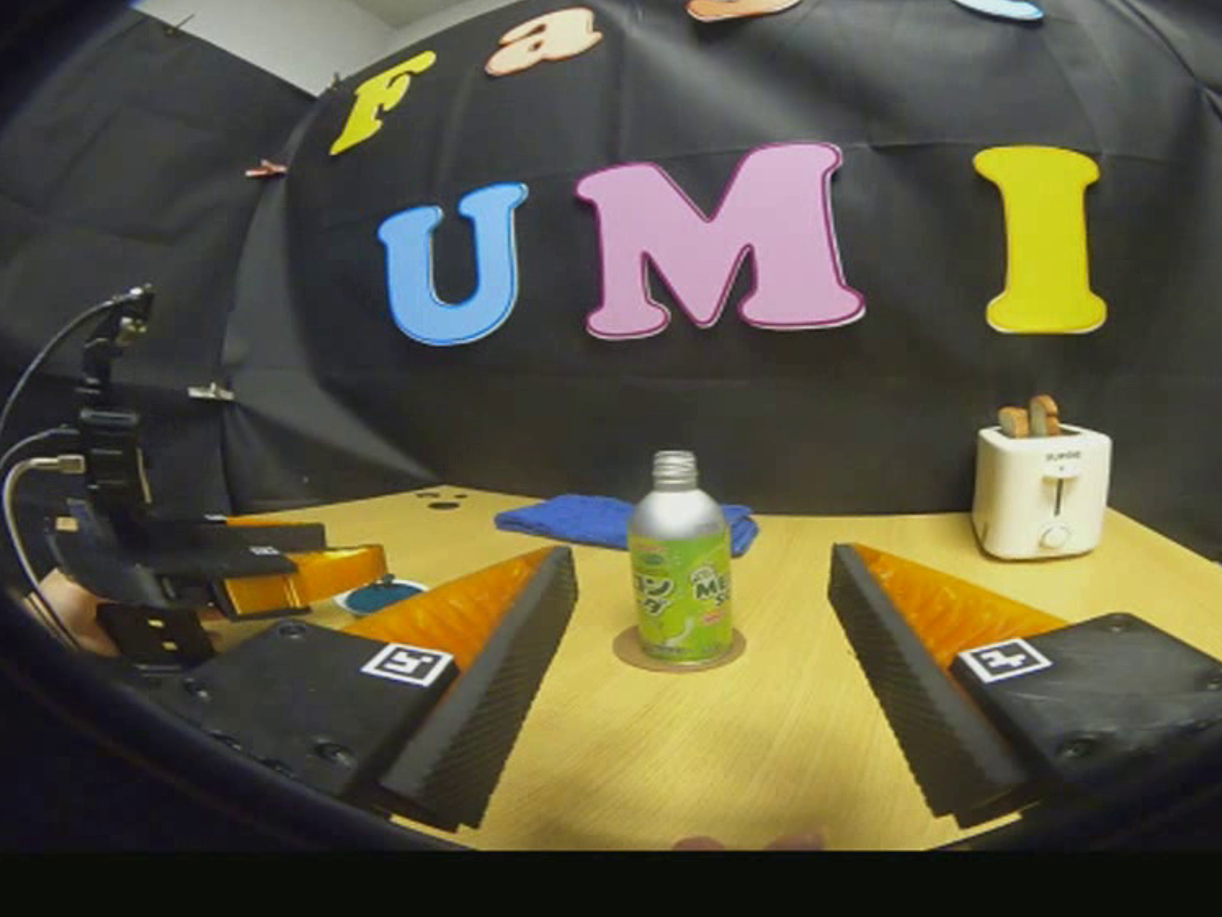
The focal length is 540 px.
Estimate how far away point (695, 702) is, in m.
0.306
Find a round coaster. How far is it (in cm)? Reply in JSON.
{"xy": [628, 651], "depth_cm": 38.6}
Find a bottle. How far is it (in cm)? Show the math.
Location: (678, 541)
Opposite edges: (630, 560), (731, 552)
Size in pixels = √((731 − 630)² + (560 − 552)²) = 101 px
Actual size ≈ 7.1 cm
Distance from the camera = focal length × actual size ÷ size in pixels = 540 × 7.1 ÷ 101 = 38.0 cm
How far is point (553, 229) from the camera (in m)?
0.869
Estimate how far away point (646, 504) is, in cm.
36.9
